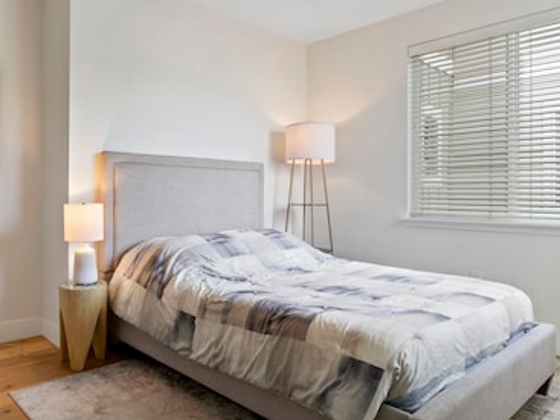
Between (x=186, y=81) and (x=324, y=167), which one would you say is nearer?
(x=186, y=81)

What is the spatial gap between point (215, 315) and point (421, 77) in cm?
281

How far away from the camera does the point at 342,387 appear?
5.41ft

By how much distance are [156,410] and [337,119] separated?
10.2ft

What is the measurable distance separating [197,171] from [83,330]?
147 centimetres

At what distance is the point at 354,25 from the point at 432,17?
0.65m

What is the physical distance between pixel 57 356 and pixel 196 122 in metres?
2.01

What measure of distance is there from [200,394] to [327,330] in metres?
1.00

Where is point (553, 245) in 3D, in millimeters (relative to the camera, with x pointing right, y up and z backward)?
(1789, -225, -3359)

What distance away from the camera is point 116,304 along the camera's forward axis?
8.92 feet

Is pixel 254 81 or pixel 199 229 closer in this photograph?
pixel 199 229

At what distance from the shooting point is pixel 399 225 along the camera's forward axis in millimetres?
4027

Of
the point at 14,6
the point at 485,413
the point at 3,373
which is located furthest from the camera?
the point at 14,6

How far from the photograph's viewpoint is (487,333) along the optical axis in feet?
6.83

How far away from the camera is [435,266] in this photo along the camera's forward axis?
12.6 ft

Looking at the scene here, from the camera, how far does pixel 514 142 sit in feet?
11.5

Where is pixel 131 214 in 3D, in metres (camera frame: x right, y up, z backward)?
(-1.03, -0.03, -2.96)

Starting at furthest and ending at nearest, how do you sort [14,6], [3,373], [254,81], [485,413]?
[254,81] > [14,6] > [3,373] > [485,413]

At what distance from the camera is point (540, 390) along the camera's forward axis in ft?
8.88

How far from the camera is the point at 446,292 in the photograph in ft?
7.88

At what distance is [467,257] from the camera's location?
12.2 ft

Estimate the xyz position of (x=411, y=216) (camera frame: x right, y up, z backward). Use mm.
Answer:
(1067, -43, -4000)
